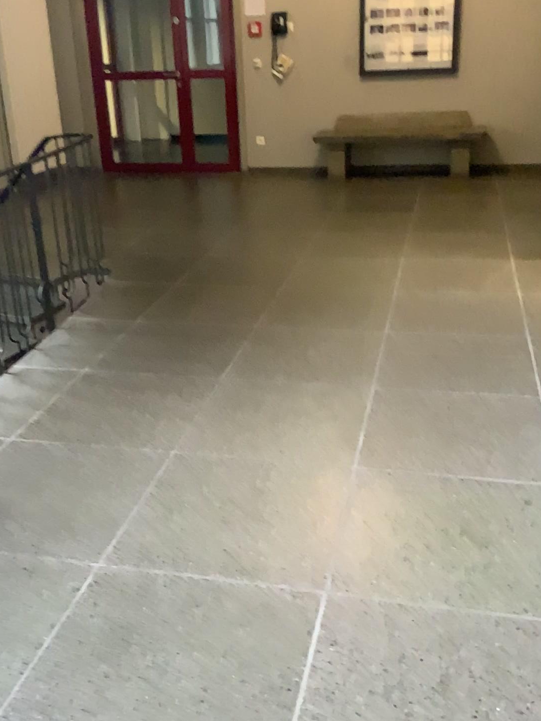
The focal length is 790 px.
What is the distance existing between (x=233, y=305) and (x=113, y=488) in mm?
1845

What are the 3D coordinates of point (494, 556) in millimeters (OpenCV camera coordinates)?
(654, 568, 2369)

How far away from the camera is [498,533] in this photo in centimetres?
247

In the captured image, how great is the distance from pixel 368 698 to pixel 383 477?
968 mm

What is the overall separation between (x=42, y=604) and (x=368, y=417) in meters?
1.47

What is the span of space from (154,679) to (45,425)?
149 centimetres

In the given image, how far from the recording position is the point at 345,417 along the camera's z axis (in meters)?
3.21

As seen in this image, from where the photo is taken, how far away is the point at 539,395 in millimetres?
3304

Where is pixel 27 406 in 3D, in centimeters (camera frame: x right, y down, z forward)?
(-104, 20, 340)

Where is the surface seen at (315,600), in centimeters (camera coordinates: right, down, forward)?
(12, 66, 222)

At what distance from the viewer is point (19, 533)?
8.41ft

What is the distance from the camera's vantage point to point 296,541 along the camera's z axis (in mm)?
2481

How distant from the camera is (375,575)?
2.31 metres

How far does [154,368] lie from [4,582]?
1.51 meters

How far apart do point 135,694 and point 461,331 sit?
2.57m

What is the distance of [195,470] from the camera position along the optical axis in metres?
2.89

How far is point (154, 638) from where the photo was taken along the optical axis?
211cm

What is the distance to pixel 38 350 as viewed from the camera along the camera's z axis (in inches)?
157
